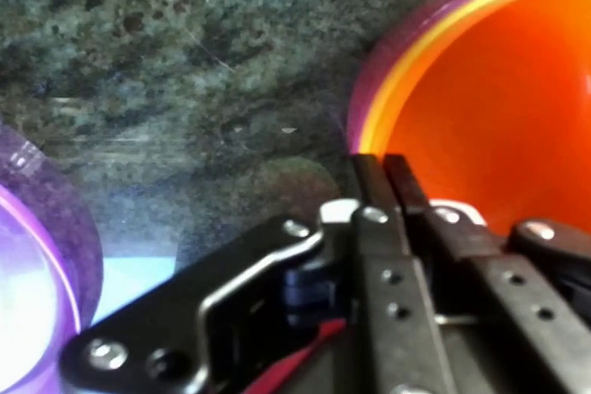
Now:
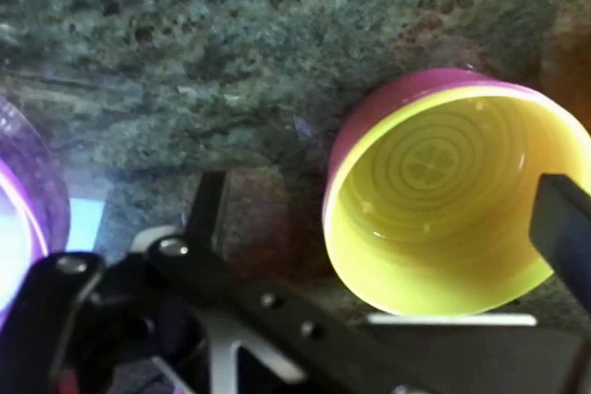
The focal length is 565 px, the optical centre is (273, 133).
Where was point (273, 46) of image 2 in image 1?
[280, 11]
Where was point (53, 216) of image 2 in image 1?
[77, 246]
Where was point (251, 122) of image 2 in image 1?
[273, 105]
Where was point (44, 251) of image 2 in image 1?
[67, 287]
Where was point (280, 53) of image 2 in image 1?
[290, 17]
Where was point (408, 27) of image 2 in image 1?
out of view
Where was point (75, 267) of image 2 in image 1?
on the gripper
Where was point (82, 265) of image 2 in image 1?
on the gripper
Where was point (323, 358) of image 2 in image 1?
on the gripper
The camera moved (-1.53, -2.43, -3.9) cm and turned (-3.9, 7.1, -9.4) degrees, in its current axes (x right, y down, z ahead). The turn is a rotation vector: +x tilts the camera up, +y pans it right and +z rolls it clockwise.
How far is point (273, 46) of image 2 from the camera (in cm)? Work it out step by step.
In image 1: (280, 11)
Lens distortion: small
Corrected for the turn = (280, 11) rotated by (3.9, -7.1, 9.4) degrees = (233, -33)
Parallax in y = -33 - 46 = -79 px
Pixels from centre = -33 - 133 = -166 px
Depth = (focal length · move down - pixels from centre · move ahead) / parallax = (565 · (-2.43) - (-166) · (-3.9)) / (-79) = (-1372.95 - 647.4) / (-79) = -2020.35 / (-79) = 25.6 cm
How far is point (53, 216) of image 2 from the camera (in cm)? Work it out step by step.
In image 1: (77, 246)
Lens distortion: small
Corrected for the turn = (77, 246) rotated by (3.9, -7.1, 9.4) degrees = (-17, 171)
Parallax in x = -17 - 53 = -70 px
Pixels from centre = -17 - 273 = -290 px
Depth = (focal length · move right - pixels from centre · move ahead) / parallax = (565 · (-1.53) - (-290) · (-3.9)) / (-70) = (-864.45 - 1131) / (-70) = -1995.45 / (-70) = 28.5 cm
